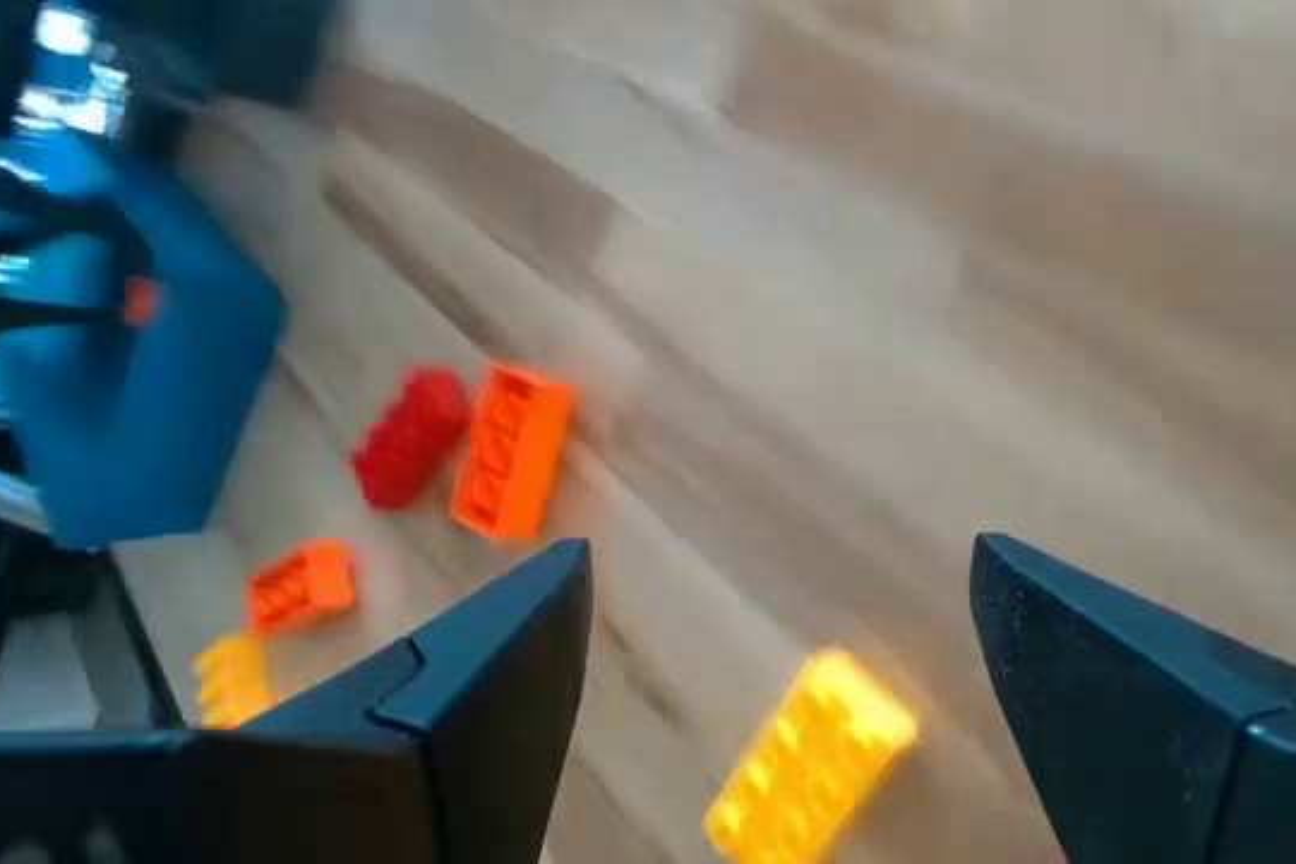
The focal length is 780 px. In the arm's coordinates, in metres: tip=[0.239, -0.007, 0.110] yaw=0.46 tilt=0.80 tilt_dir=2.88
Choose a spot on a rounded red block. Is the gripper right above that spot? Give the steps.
Rounded red block: at (399, 457)
Where the gripper would land: (1038, 553)
Gap right in the picture ≈ -0.252 m
Gap up in the picture ≈ 0.038 m
Picture right, in the arm's axes = (cos(yaw), sin(yaw)) = (cos(0.46), sin(0.46)) = (0.896, 0.444)
Picture up, in the arm's axes = (-sin(yaw), cos(yaw)) = (-0.444, 0.896)
Move = gap right × picture right + gap up × picture up = -0.252 × (0.896, 0.444) + 0.038 × (-0.444, 0.896) = (-0.243, -0.078) m
Goal = tip + move = (0.239, -0.007) + (-0.243, -0.078) = (-0.004, -0.085) m
Length of the move = √((-0.243)² + (-0.078)²) = 0.255 m
Lined up (within 0.02 m)? 0.255 ≥ 0.02, so no
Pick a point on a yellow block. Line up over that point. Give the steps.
Yellow block: at (836, 733)
Where the gripper would land: (1038, 553)
Gap right in the picture ≈ -0.051 m
Gap up in the picture ≈ -0.049 m
Picture right, in the arm's axes = (cos(yaw), sin(yaw)) = (cos(0.46), sin(0.46)) = (0.896, 0.444)
Picture up, in the arm's axes = (-sin(yaw), cos(yaw)) = (-0.444, 0.896)
Move = gap right × picture right + gap up × picture up = -0.051 × (0.896, 0.444) + (-0.049) × (-0.444, 0.896) = (-0.024, -0.067) m
Goal = tip + move = (0.239, -0.007) + (-0.024, -0.067) = (0.215, -0.074) m
Length of the move = √((-0.024)² + (-0.067)²) = 0.071 m
Lined up to begin with (within 0.02 m)? 0.071 ≥ 0.02, so no
